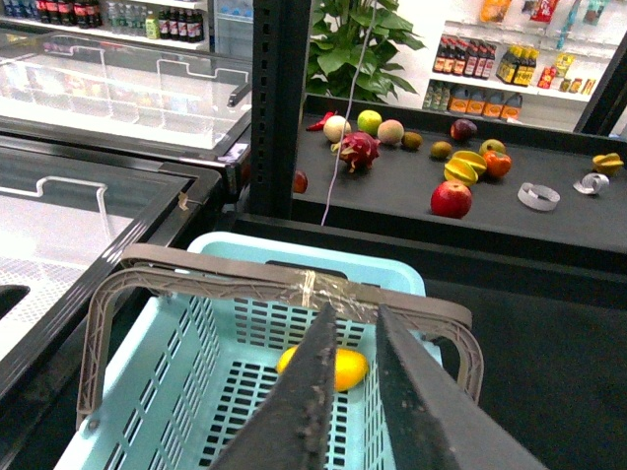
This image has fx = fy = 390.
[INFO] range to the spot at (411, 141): 130.2 cm
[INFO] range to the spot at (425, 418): 6.5 cm
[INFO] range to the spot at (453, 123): 143.1 cm
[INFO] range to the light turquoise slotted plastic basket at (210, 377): 53.6 cm
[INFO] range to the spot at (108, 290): 27.5 cm
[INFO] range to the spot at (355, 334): 56.4 cm
